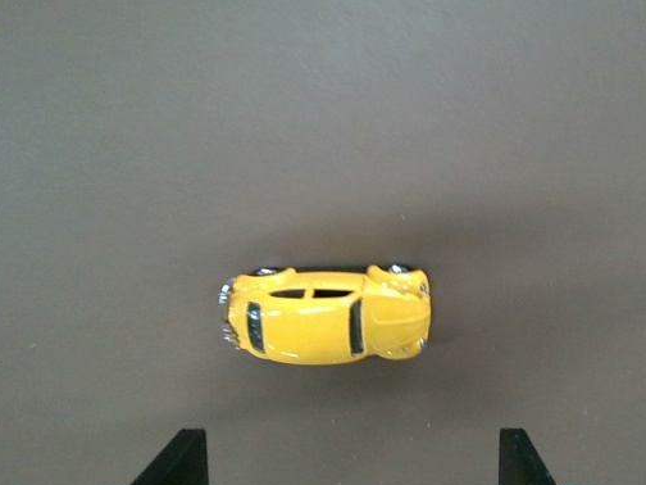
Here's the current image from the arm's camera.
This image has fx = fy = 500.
Query: Work out how much the end effector should move sideways and vertically to point at the yellow beetle car. Give it in millimeters. Return JSON. Count right and down as positive.
Result: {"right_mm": -28, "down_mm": -25}
Query: I'd like the distance from the camera to the yellow beetle car. Give it in millimeters. Return JSON.
Result: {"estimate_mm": 239}
